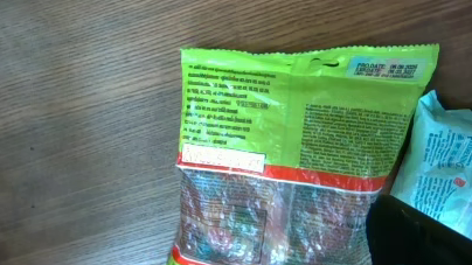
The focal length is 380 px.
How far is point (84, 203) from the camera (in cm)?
27.7
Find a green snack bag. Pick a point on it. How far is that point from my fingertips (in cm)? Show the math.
Where the fingertips would meet: pixel (177, 217), depth ≈ 9.5 cm
Green snack bag: pixel (298, 117), depth ≈ 22.0 cm
Forward = object depth - fingertip depth = 22.0 - 9.5 = 12.5 cm
Right of the fingertips ≈ 6.9 cm
Down from the fingertips ≈ -1.4 cm
Distance = √(forward² + right² + down²) = √(12.5² + 6.9² + (-1.4)²) = 14.3 cm
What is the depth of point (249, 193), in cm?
22.9
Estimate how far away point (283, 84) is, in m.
0.221
